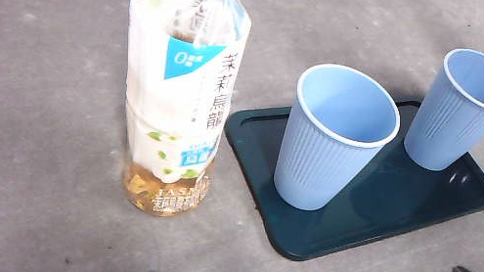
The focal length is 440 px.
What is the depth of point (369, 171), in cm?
44.8
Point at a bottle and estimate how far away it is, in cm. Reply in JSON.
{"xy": [188, 23], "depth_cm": 22.5}
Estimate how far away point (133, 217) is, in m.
0.342
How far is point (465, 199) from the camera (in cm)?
47.0
